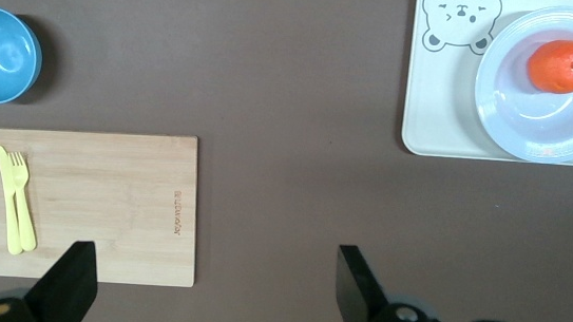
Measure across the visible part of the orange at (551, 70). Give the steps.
Real size ≈ 7.1 cm
Edge pixels: (551, 41), (551, 92)
Size in pixels = 92 − 41 = 51 px
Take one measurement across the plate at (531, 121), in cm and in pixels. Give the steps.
Real size ≈ 21.3 cm
Edge pixels: (526, 15), (526, 159)
Size in pixels = 159 − 15 = 144 px
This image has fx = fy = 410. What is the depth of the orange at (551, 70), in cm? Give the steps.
Distance = focal length × real size / size in pixels = 410 × 7.1 / 51 = 57.1 cm
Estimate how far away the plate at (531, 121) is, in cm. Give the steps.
Distance = focal length × real size / size in pixels = 410 × 21.3 / 144 = 60.6 cm
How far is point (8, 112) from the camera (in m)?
0.626
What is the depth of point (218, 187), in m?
0.632
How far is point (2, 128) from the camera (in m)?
0.623
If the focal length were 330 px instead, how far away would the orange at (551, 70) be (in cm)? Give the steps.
Distance = focal length × real size / size in pixels = 330 × 7.1 / 51 = 45.9 cm
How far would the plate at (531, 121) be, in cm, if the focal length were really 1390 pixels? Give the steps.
Distance = focal length × real size / size in pixels = 1390 × 21.3 / 144 = 205.6 cm
